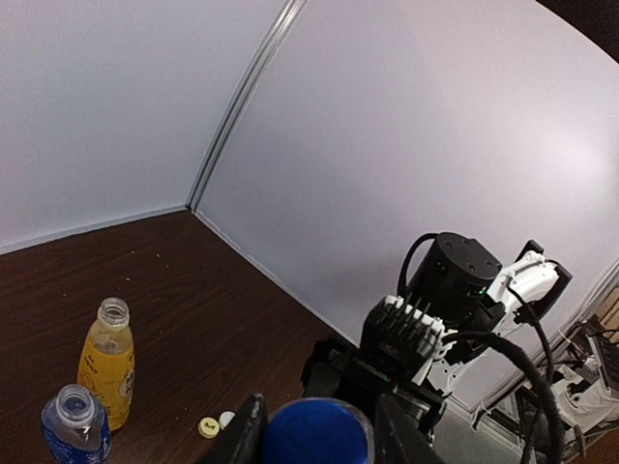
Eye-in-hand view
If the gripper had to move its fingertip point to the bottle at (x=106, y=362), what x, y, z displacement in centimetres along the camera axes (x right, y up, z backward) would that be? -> (-20.5, -6.3, -16.1)
